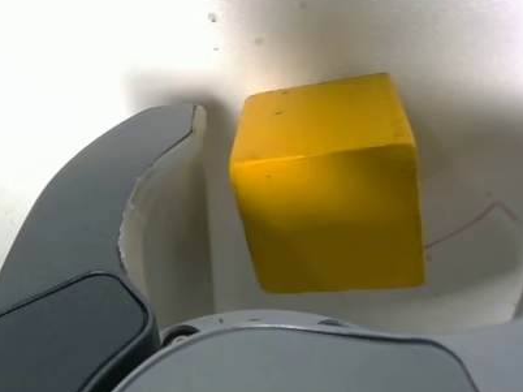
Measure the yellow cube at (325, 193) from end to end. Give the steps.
Real span ≈ 5.5 cm
Edges: (318, 85), (332, 291)
Span in pixels = √((332 − 318)² + (291 − 85)²) = 206 px
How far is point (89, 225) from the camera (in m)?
0.08
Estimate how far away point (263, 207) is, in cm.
12.1
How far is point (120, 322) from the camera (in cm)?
6.8
